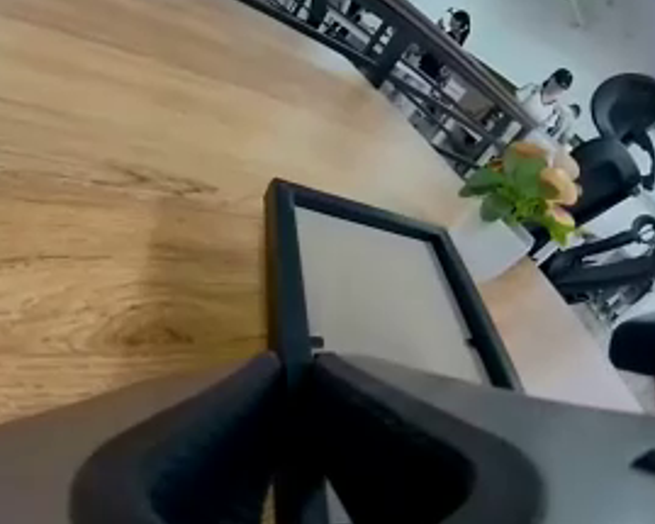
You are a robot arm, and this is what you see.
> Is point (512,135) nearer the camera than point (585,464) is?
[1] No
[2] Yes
[1]
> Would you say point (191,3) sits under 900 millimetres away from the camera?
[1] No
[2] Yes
[2]
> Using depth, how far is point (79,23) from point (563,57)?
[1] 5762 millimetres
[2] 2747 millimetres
[1]
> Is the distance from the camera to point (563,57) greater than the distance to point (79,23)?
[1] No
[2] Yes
[2]
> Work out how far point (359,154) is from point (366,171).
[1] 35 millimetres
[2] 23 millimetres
[1]
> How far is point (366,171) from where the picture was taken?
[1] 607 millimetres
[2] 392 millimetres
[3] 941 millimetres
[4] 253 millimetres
[2]
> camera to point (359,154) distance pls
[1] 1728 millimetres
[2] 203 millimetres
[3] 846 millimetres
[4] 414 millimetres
[4]
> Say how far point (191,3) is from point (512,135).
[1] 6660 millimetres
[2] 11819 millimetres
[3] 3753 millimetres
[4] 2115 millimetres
[4]
